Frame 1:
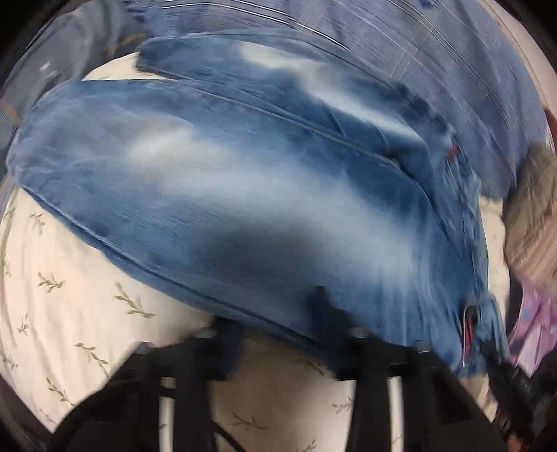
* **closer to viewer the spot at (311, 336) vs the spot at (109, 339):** spot at (109, 339)
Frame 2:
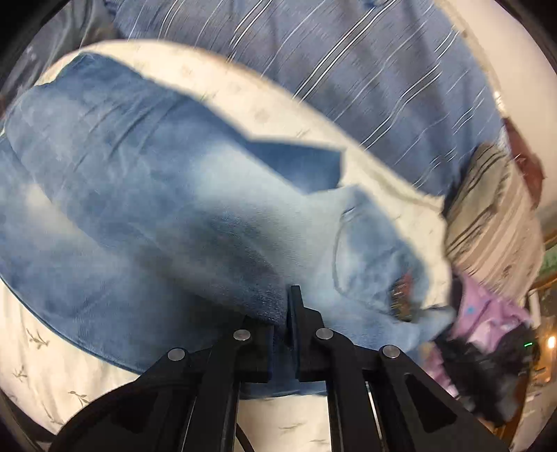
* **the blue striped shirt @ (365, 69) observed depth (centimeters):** 25
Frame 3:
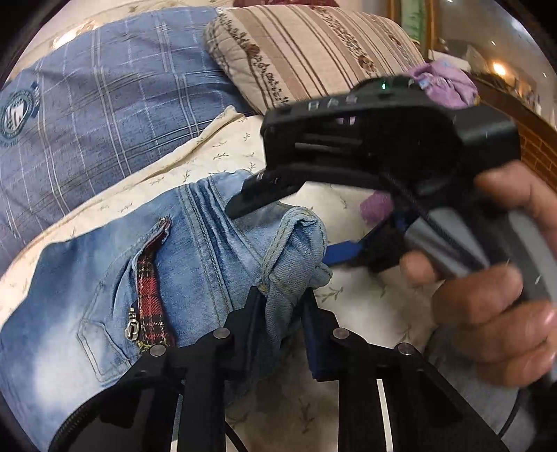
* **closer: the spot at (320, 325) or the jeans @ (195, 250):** spot at (320, 325)
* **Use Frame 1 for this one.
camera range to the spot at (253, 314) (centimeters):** 15
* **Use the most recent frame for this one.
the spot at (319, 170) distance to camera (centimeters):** 10
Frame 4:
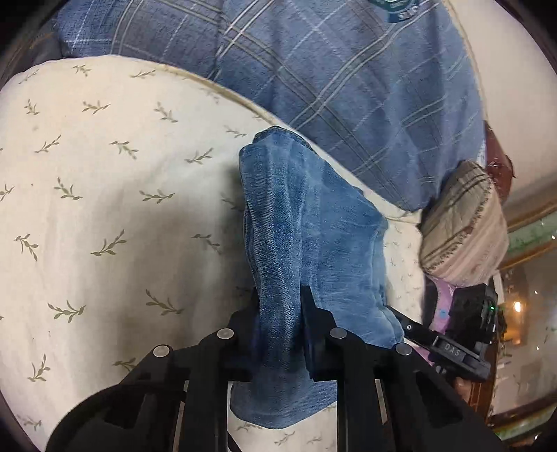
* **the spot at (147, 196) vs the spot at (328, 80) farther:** spot at (328, 80)
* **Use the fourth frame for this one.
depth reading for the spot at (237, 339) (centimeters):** 8
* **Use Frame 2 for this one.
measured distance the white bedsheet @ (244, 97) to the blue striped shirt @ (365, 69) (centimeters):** 20
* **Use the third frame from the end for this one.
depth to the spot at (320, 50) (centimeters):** 24
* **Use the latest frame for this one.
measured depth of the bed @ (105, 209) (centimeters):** 11
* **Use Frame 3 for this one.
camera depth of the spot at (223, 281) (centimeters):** 13
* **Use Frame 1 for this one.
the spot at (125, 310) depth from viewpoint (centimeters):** 12
